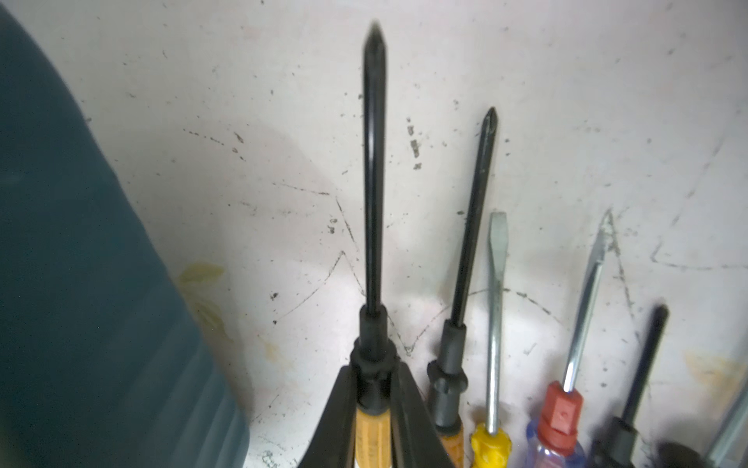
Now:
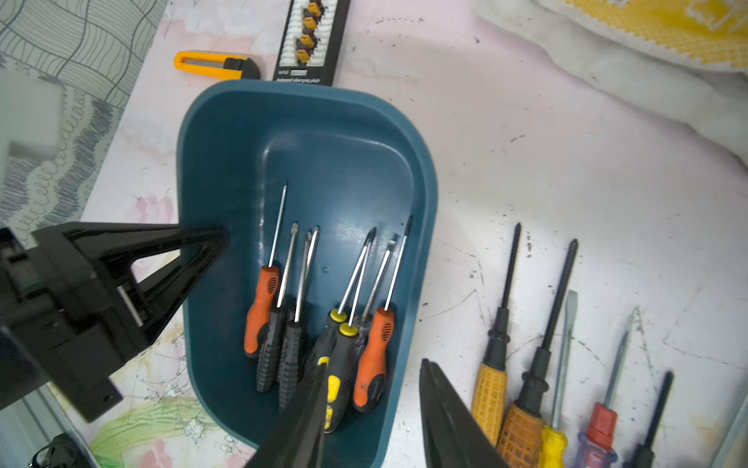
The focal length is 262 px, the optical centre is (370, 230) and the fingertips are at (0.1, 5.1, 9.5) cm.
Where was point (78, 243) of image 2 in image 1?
out of view
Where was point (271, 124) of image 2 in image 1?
out of view
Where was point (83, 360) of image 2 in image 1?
out of view
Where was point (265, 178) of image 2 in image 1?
out of view
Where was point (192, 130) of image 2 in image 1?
out of view
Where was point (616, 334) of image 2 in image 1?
[576, 266]
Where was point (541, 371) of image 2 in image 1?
[453, 362]
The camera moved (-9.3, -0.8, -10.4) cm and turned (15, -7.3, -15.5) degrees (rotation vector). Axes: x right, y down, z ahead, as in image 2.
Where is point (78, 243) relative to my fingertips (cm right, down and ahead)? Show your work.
In image 1: out of view, so can't triangulate
Depth ≈ 12.8 cm
Right of the camera = (x - centre x) * depth / focal length = (78 - 370) * 12.8 / 262 = -14.3 cm
Down from the camera = (y - centre y) * depth / focal length = (243 - 230) * 12.8 / 262 = 0.6 cm
From the fingertips = (right, down, depth) - fingertips = (-14.3, 0.6, 12.8) - (0.1, 5.1, 9.5) = (-14.4, -4.5, 3.3) cm
If I closed now, would that point be between the fingertips? no
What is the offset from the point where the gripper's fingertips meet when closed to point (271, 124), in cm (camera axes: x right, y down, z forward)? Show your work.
In image 1: out of view, so can't triangulate
Depth ≈ 20.5 cm
Right of the camera ≈ -7.7 cm
Down from the camera ≈ -7.6 cm
From the fingertips = (right, down, depth) - fingertips = (-7.7, -7.6, 20.5) - (0.1, 5.1, 9.5) = (-7.8, -12.7, 11.0) cm
If I closed now, would that point be between the fingertips? no
